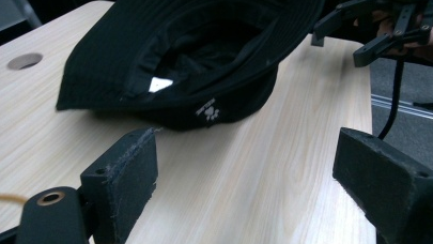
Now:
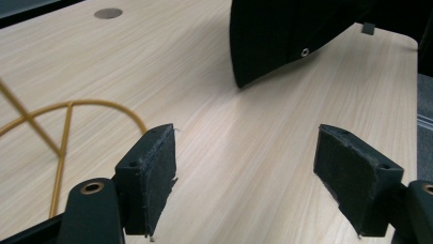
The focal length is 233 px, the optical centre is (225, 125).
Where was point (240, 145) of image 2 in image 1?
[170, 226]
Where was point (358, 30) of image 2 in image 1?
[308, 43]
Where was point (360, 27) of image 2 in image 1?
[310, 39]
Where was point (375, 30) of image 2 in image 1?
[325, 40]
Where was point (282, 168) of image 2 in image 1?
out of view
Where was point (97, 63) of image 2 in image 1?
[3, 134]
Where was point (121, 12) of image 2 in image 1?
[40, 57]
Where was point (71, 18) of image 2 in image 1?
out of view
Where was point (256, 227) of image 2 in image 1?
out of view
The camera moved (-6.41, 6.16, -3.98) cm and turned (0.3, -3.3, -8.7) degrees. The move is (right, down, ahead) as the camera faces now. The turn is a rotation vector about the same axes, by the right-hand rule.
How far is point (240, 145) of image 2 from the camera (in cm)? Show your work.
Match in image 1: (170, 226)
Lens distortion: small
Without the rotation = (170, 226) rotated by (-0.3, 3.3, 8.7) degrees = (169, 218)
Shift in y = 218 - 145 = 73 px
Pixels from centre = 218 - 125 = 93 px
Depth = (focal length × move down - pixels from centre × move ahead) / shift = (233 × 6.16 - 93 × (-3.98)) / 73 = (1435.28 - (-370.14)) / 73 = 1805.42 / 73 = 24.7 cm
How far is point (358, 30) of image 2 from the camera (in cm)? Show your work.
Match in image 1: (308, 43)
Lens distortion: small
Without the rotation = (308, 43) rotated by (-0.3, 3.3, 8.7) degrees = (335, 57)
Shift in y = 57 - 30 = 27 px
Pixels from centre = 57 - 125 = -68 px
Depth = (focal length × move down - pixels from centre × move ahead) / shift = (233 × 6.16 - (-68) × (-3.98)) / 27 = (1435.28 - 270.64) / 27 = 1164.64 / 27 = 43.1 cm
